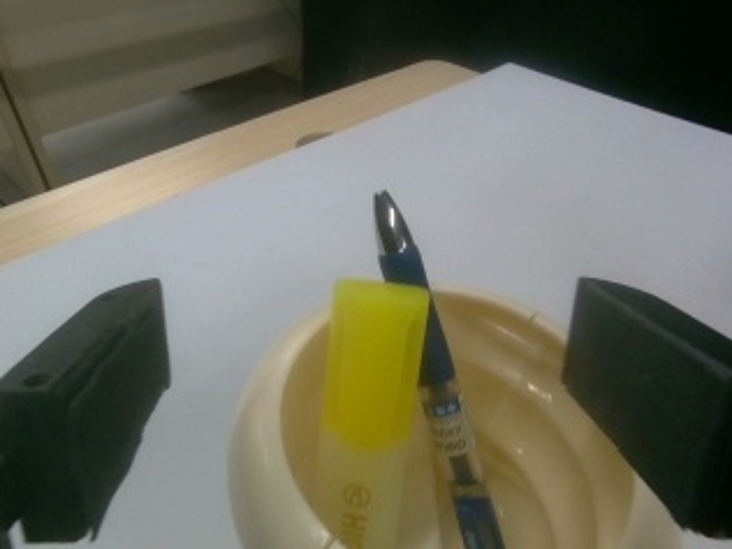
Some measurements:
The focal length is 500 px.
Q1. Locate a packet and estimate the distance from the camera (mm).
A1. I'd need a view that shows the packet, and this one doesn't.

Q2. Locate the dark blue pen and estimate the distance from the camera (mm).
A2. <434, 378>, 137 millimetres

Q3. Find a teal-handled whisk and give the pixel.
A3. I don't see a teal-handled whisk.

